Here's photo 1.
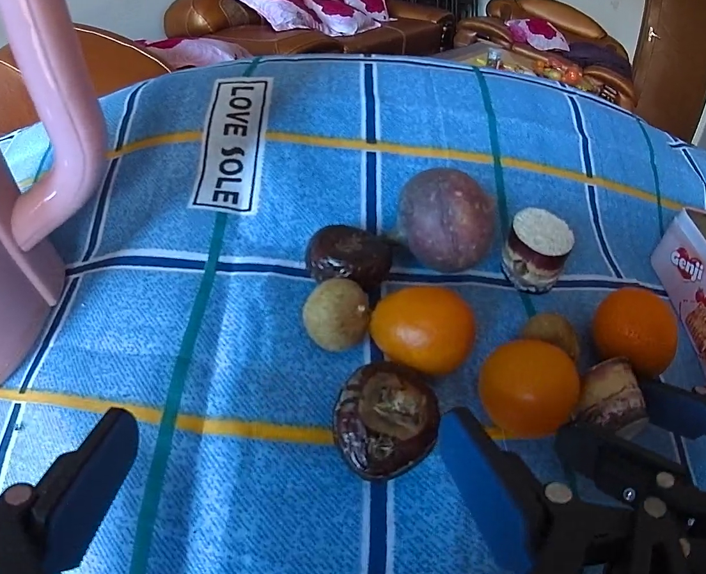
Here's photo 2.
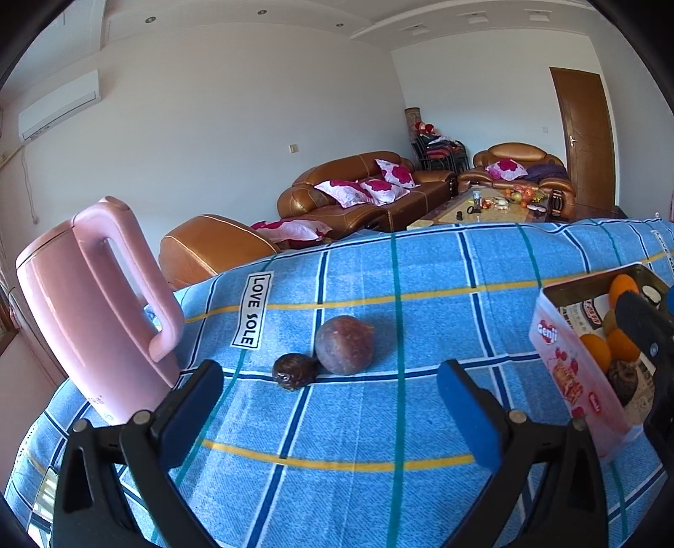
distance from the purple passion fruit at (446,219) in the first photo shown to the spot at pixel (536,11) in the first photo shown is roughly 382.2 cm
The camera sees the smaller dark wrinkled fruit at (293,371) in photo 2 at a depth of 20.0 cm.
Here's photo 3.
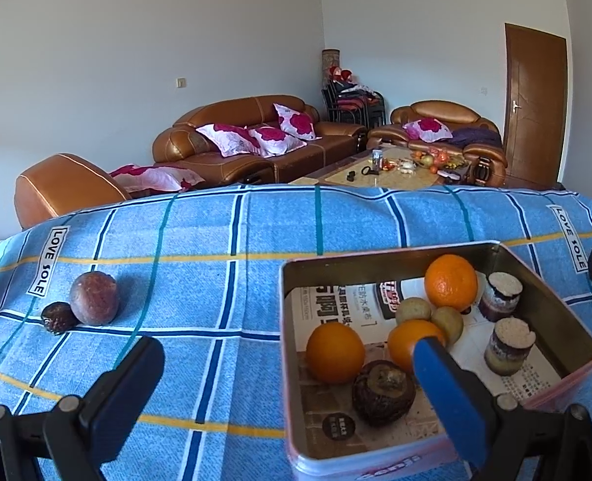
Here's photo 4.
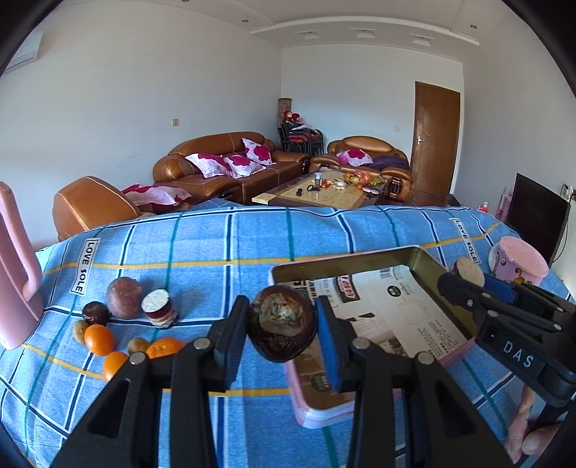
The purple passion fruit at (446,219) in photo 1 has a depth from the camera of 16.2 cm.
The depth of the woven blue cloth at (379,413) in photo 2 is 16.8 cm.
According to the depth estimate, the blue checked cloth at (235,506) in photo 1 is 11.0 cm from the camera.
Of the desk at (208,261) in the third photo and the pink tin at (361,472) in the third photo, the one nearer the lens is the pink tin.
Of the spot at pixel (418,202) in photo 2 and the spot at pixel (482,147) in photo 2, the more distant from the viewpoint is the spot at pixel (482,147) in photo 2.
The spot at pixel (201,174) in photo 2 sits 183.3 cm from the camera.
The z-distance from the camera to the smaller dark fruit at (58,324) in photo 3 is 20.1 cm.
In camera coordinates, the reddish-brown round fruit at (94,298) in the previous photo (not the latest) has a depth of 20.6 cm.
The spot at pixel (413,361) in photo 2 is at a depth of 20.3 cm.
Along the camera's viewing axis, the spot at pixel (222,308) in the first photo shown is 16.4 cm out.
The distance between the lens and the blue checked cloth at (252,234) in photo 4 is 28.3 cm.
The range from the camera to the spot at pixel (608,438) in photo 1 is 10.6 cm.
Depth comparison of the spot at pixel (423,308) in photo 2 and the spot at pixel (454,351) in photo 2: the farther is the spot at pixel (423,308) in photo 2.
